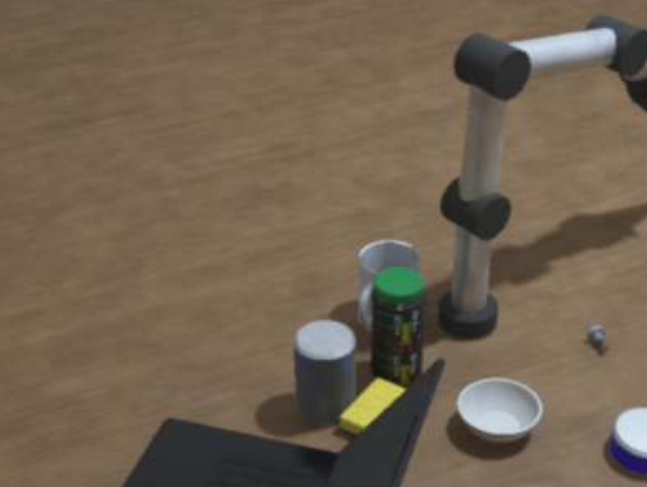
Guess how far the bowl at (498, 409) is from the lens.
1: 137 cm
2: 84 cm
1
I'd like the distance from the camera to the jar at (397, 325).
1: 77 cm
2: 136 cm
2
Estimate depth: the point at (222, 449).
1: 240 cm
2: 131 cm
2
